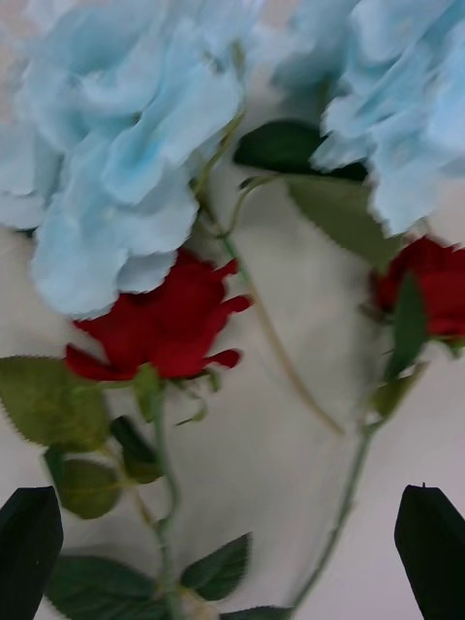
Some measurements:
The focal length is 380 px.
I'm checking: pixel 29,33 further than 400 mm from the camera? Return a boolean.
False
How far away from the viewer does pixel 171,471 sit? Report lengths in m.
0.23 m.
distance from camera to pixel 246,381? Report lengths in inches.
10 in.
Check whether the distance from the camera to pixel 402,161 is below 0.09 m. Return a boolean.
False
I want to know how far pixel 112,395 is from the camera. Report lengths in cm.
21 cm.
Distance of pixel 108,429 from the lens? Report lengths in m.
0.21 m.
